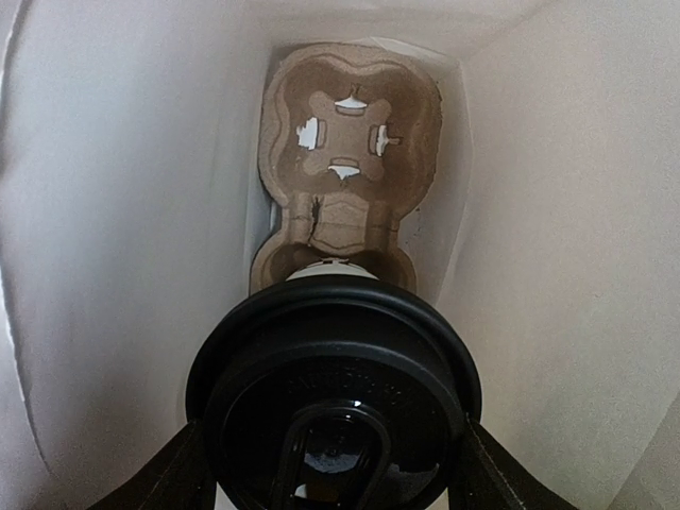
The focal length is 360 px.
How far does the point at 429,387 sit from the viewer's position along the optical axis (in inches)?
3.04

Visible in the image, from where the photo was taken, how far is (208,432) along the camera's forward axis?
0.080m

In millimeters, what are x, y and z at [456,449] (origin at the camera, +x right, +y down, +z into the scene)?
(32, 49, 80)

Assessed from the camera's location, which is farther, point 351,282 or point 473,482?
point 351,282

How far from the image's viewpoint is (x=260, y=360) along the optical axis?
0.077 meters

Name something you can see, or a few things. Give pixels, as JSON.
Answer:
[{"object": "brown pulp cup carrier", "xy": [345, 137]}]

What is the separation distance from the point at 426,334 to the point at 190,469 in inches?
2.62

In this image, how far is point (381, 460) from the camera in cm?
7.9

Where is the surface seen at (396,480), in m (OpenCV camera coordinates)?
(0.018, 0.059, 0.083)

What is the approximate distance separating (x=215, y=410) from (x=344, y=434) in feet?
0.105

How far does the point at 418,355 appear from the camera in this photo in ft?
0.260

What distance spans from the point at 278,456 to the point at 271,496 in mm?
13

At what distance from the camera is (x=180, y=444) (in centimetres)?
7.3

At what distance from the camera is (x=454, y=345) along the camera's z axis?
3.54 inches

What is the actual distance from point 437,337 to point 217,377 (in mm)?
59

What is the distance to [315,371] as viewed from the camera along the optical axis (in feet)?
0.257
